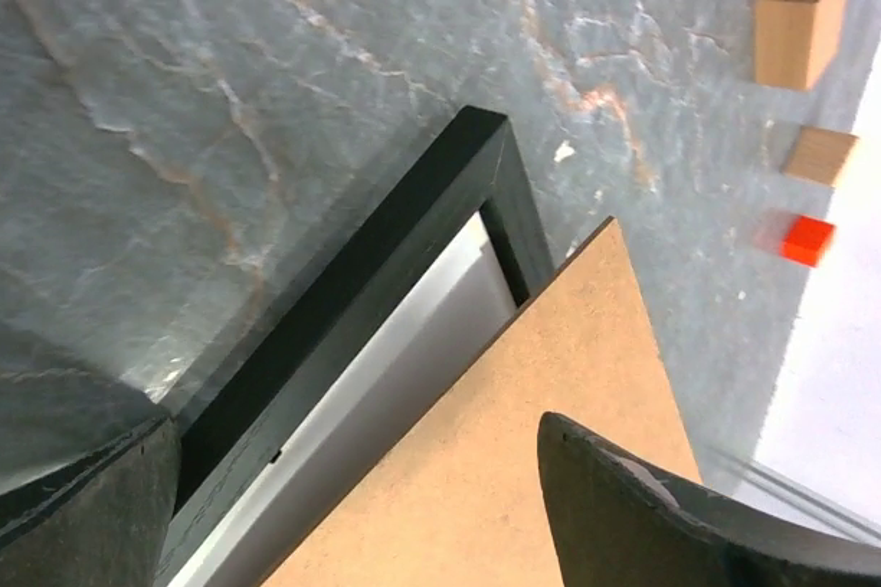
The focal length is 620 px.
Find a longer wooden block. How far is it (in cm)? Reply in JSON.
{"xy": [808, 36], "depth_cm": 26.0}
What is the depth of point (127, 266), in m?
0.126
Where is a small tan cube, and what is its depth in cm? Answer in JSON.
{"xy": [821, 154], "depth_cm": 37.4}
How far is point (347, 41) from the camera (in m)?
0.137
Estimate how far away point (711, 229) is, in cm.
35.0
